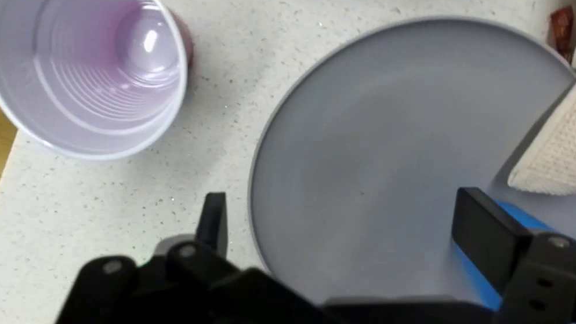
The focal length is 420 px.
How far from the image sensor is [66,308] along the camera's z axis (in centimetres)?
8.8

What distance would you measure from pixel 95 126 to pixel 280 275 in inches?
7.64

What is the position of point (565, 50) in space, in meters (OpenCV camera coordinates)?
(0.190, -0.076, 0.302)

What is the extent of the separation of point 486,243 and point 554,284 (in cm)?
5.1

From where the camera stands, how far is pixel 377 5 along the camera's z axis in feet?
0.968

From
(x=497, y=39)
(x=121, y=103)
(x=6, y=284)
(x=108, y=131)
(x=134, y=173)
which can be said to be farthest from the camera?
(x=6, y=284)

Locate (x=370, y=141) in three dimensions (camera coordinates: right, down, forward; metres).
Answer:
(0.062, -0.015, 0.323)

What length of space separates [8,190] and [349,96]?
0.913 feet

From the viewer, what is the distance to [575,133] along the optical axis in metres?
0.292

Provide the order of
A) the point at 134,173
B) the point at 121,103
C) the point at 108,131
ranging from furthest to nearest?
the point at 134,173 → the point at 121,103 → the point at 108,131

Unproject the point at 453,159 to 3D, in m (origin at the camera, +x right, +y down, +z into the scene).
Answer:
(0.125, -0.002, 0.330)

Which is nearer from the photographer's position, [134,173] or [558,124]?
[558,124]

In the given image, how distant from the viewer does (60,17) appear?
0.718 ft

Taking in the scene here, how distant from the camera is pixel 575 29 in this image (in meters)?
0.303

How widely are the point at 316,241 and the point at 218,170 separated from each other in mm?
99

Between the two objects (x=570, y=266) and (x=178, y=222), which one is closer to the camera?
(x=570, y=266)

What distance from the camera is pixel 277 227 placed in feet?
1.111

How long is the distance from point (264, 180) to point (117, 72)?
13.2 cm

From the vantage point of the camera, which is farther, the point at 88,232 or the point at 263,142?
the point at 88,232

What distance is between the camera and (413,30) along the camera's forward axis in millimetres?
291

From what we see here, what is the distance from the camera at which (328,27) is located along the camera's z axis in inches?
11.73

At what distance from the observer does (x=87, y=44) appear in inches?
10.13

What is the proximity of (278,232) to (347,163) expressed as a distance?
7.8 centimetres
